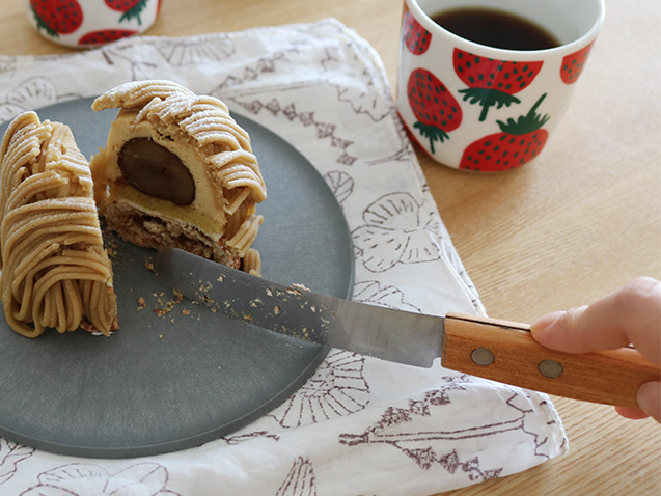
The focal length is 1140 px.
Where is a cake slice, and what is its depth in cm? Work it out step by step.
Pixel: (49, 233)
Edges: (30, 111), (63, 331)
Size in the image = sqrt((63 - 30)**2 + (331 - 111)**2) = 222 px
Actual size ~ 8.1 cm
Depth = focal length * actual size / size in the image = 1140 * 8.1 / 222 = 41.6 cm
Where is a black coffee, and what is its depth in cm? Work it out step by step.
Pixel: (496, 29)
Edges: (432, 15), (559, 43)
Size in the image = sqrt((559 - 432)**2 + (43 - 15)**2) = 130 px
Actual size ~ 5.6 cm
Depth = focal length * actual size / size in the image = 1140 * 5.6 / 130 = 49.1 cm
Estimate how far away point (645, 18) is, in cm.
57.0
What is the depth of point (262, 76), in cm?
52.7
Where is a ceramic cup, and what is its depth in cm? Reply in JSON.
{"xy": [479, 74], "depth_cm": 45.1}
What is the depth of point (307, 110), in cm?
51.4
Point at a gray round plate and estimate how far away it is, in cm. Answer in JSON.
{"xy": [152, 339], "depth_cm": 42.5}
